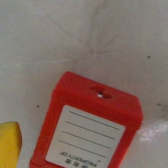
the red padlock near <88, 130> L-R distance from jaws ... Left by 4 mm.
